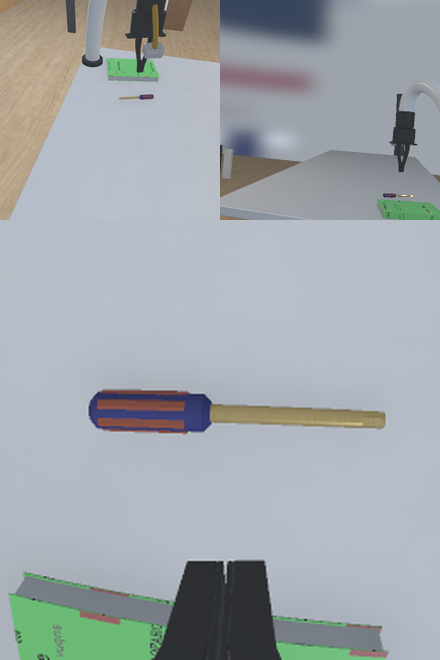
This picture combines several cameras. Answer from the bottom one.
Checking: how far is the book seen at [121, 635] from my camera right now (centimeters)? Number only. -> 24.7
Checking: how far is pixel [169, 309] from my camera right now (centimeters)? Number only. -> 20.7
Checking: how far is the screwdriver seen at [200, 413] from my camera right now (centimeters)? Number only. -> 20.5
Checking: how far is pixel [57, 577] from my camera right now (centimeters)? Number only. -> 26.3
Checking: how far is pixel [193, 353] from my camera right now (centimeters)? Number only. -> 21.3
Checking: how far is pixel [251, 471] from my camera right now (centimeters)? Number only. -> 23.0
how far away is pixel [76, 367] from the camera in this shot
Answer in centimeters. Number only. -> 22.0
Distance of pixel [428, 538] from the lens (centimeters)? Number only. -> 23.4
